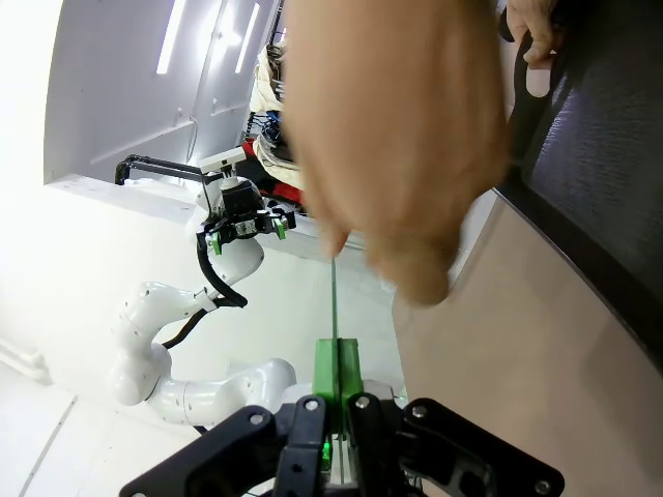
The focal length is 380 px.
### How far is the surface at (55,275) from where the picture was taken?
~192.0 cm

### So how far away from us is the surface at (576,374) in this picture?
~26.0 cm

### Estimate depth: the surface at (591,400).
~23.3 cm

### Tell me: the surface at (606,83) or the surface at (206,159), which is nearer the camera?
the surface at (606,83)

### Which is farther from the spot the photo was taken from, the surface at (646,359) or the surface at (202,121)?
the surface at (202,121)

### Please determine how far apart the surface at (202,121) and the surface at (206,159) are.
~407.0 cm

